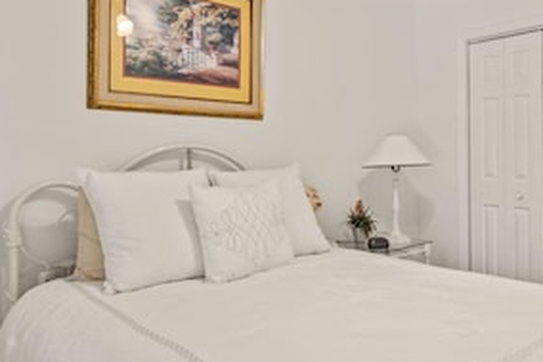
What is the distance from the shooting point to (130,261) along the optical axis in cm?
226

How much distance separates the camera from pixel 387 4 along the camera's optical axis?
3.92 metres

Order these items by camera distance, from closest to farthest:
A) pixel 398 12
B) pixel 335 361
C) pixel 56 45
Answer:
1. pixel 335 361
2. pixel 56 45
3. pixel 398 12

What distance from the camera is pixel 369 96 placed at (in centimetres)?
382

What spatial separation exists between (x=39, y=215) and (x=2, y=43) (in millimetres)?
765

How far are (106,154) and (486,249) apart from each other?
2.58 m

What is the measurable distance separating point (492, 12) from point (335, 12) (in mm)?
1119

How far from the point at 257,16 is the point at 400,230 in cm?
182

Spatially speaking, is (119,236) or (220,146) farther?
(220,146)

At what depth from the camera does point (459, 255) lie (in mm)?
3832

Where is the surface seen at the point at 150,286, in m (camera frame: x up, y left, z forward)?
(-0.41, 0.44, 2.27)

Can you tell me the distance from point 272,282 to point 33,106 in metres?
1.35

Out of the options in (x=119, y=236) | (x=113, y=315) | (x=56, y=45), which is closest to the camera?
(x=113, y=315)

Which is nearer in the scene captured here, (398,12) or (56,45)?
(56,45)

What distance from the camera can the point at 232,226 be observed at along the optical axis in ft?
7.76

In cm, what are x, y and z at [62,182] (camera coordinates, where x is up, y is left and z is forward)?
(0, 90, 268)

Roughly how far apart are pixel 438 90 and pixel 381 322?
2.72m

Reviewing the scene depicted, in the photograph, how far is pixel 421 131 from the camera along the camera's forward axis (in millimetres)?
4079

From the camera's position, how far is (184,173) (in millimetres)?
2592

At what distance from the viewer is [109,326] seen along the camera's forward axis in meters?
1.84

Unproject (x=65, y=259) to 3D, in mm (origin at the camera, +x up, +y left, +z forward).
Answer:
(-350, 892, 2731)

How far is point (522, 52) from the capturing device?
132 inches
